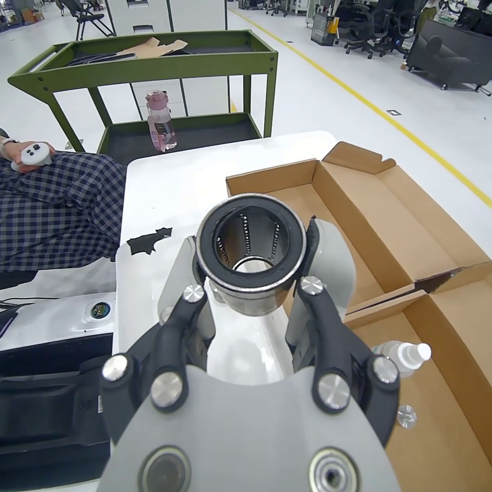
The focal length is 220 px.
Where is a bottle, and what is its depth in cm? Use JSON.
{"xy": [163, 135], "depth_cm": 89.2}
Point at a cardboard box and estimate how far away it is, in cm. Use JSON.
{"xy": [488, 400], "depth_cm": 23.7}
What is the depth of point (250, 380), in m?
0.304
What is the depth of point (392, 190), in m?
0.541
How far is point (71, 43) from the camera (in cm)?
68.1
